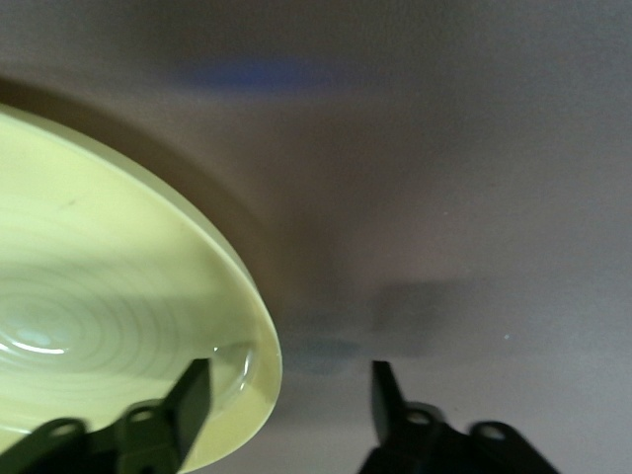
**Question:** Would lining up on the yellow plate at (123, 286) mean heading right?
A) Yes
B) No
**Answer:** B

